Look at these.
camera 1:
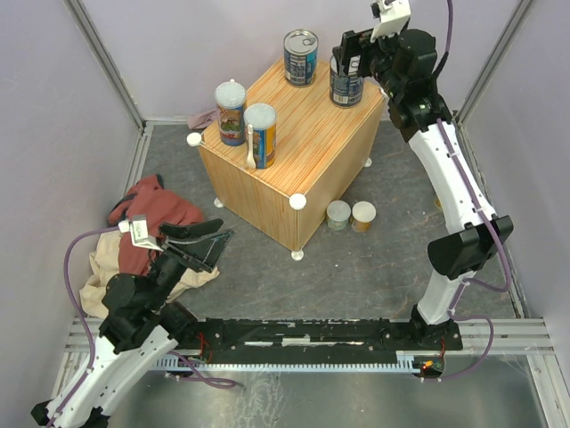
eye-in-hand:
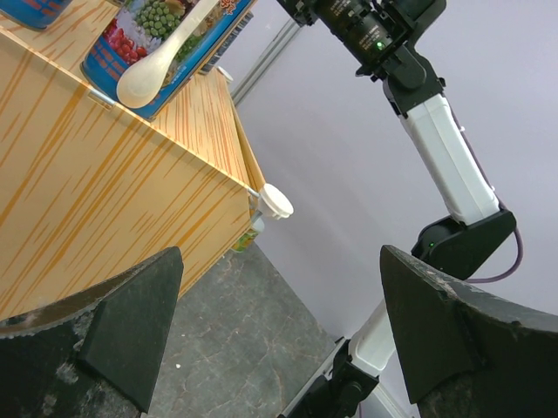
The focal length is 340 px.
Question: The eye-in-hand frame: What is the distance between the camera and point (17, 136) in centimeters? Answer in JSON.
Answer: {"answer_cm": 21.8}

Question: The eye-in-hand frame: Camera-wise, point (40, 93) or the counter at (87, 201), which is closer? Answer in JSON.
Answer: {"answer": "point (40, 93)"}

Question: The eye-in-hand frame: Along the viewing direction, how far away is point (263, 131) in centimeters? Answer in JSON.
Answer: {"answer_cm": 102.1}

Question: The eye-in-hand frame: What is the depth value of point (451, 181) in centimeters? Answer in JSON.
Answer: {"answer_cm": 45.8}

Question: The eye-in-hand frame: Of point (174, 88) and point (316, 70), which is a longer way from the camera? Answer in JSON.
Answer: {"answer": "point (316, 70)"}

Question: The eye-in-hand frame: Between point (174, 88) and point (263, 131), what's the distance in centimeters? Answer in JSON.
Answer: {"answer_cm": 77.7}

